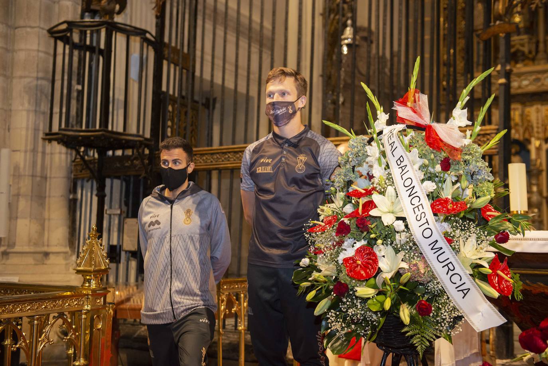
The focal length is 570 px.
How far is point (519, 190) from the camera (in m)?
4.125
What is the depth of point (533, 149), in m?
8.320
